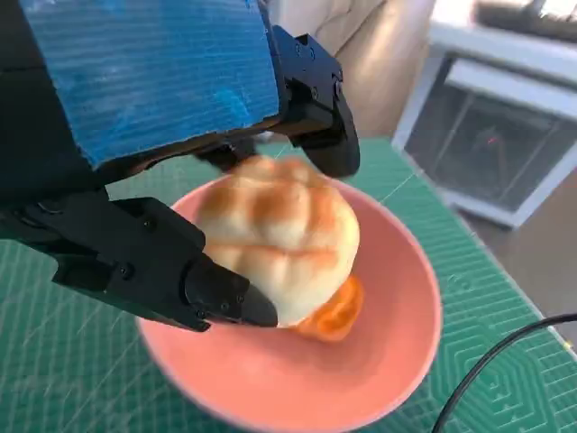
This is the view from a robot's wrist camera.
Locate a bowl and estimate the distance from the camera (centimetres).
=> [398, 361], 22.9 centimetres
